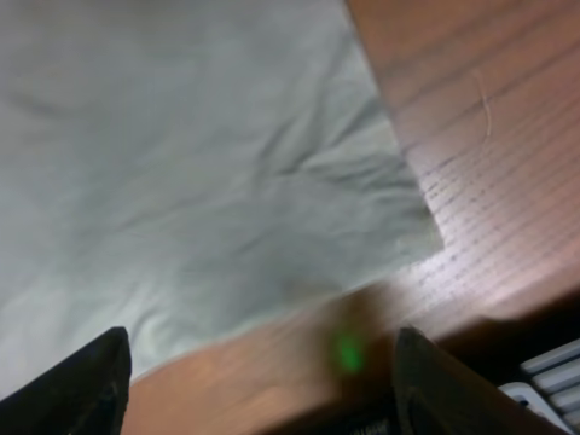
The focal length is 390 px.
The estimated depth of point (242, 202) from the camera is 18.3 cm.
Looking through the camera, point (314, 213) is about 18.6 cm away.
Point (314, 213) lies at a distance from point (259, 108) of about 5.5 cm.
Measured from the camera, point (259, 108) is 16.1 cm away.
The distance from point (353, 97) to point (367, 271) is 8.8 cm.
